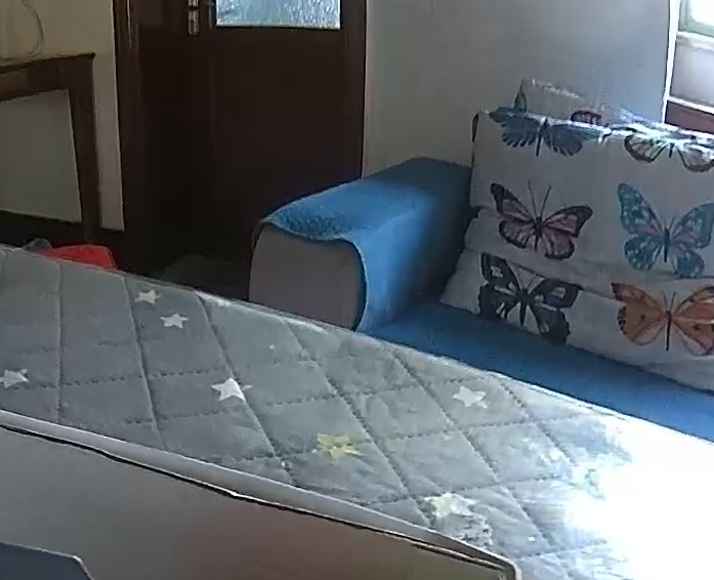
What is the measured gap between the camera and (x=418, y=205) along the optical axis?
57.16 inches

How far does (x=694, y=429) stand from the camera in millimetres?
1158

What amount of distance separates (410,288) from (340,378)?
96.1 cm

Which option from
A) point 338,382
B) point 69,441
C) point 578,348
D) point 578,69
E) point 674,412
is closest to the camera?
point 69,441

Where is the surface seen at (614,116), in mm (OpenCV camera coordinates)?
(575, -396, 1591)

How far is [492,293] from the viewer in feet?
4.855

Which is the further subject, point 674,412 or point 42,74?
point 42,74

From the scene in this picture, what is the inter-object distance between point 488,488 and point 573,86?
5.255ft

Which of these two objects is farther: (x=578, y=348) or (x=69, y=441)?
(x=578, y=348)

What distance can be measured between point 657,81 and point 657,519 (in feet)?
5.190

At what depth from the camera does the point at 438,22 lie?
1873 mm

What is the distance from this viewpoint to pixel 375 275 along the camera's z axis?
128.6 centimetres

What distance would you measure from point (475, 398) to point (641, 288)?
1.045m

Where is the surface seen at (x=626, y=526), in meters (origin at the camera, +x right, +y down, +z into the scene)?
(0.142, 0.111, 0.360)

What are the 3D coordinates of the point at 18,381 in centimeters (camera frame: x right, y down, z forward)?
(-20.8, 5.3, 43.7)

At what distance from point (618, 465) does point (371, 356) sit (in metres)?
0.182

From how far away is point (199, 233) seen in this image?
2547mm

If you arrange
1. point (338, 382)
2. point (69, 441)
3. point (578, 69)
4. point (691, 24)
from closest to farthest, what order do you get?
1. point (69, 441)
2. point (338, 382)
3. point (578, 69)
4. point (691, 24)

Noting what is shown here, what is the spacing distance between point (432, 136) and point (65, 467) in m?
1.793

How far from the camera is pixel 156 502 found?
0.255m

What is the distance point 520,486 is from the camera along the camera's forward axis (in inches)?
15.15

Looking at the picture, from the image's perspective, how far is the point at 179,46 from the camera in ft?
7.962

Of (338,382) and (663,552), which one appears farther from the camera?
(338,382)
